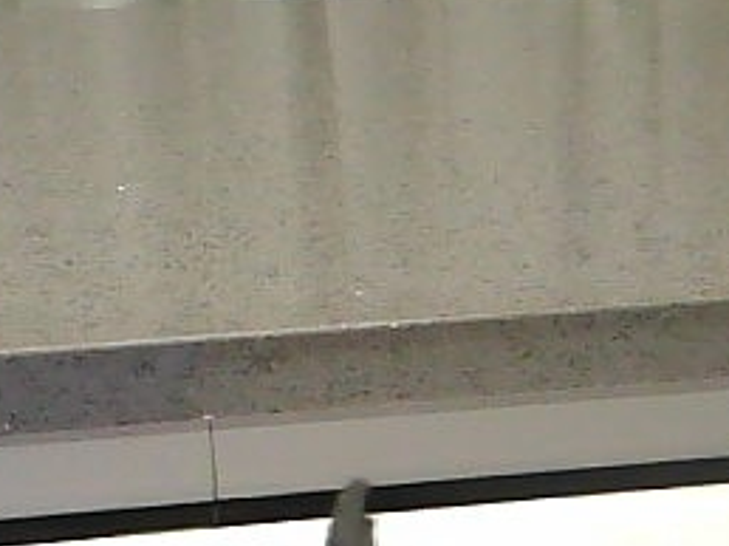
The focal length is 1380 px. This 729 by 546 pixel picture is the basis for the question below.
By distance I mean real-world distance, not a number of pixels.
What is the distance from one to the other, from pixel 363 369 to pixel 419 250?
9.0cm

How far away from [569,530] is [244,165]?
0.294m

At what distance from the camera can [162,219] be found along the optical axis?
2.317 ft

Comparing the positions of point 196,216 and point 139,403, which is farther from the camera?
point 196,216

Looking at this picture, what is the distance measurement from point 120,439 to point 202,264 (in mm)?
99

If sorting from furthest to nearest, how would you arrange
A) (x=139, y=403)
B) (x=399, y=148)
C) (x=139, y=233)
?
1. (x=399, y=148)
2. (x=139, y=233)
3. (x=139, y=403)

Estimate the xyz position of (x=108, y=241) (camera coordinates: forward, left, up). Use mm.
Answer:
(680, 126, 15)

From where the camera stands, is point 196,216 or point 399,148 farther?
point 399,148

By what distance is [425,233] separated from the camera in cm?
67.6

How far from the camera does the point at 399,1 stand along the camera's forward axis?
3.751 feet

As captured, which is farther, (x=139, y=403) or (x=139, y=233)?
(x=139, y=233)

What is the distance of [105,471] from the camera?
598 millimetres

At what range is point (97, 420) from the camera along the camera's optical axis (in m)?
0.587

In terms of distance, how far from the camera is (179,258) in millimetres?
658

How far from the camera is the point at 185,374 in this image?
582 millimetres

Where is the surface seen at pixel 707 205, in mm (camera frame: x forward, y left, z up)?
(696, -170, 33)

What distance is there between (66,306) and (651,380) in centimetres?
25.9

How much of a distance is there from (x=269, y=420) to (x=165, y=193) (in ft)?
0.632

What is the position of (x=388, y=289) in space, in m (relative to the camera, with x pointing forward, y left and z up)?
(0.614, -0.011, -0.008)

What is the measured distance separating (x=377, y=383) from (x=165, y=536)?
0.381 ft

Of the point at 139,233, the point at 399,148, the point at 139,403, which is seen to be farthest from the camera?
the point at 399,148

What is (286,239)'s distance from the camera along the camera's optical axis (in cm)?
67.6

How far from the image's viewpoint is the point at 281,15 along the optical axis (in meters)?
1.119
